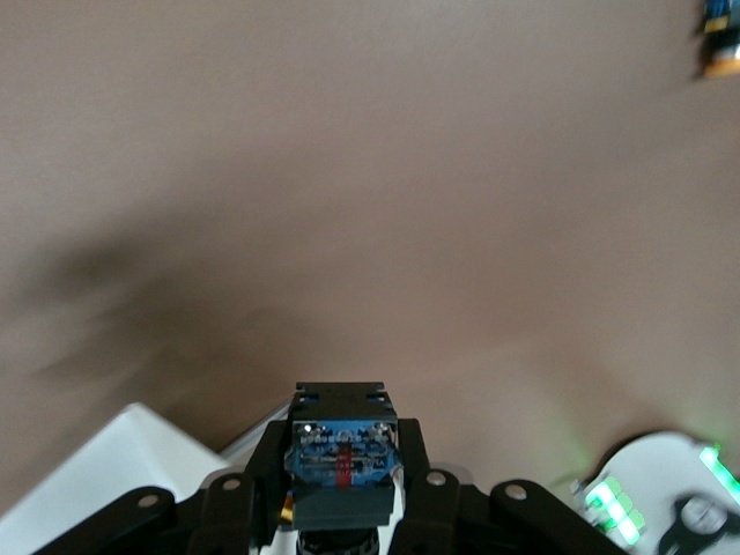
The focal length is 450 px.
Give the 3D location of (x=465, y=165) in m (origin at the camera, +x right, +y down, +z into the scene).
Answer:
(0.090, -0.110, 0.434)

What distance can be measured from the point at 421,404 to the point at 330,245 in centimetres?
23.7

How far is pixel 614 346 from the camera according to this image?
548 millimetres

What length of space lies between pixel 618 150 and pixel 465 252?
0.180 m

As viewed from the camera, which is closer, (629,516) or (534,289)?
(534,289)

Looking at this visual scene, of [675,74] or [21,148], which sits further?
[675,74]

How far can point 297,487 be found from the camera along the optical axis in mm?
139

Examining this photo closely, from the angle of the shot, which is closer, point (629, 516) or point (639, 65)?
point (639, 65)

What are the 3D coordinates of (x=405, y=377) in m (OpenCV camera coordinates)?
(0.039, 0.117, 0.534)

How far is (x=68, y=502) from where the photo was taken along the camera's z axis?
14.39 inches

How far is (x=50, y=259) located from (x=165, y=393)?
0.186 m

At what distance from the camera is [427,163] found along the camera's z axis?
0.430 metres

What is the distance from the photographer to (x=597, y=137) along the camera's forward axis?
0.434 meters

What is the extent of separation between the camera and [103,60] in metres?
0.368

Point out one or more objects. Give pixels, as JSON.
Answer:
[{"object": "yellow-capped button", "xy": [724, 41]}]

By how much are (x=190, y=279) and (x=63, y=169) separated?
0.482ft

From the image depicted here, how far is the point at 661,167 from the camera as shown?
454mm

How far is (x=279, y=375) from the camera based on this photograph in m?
0.514
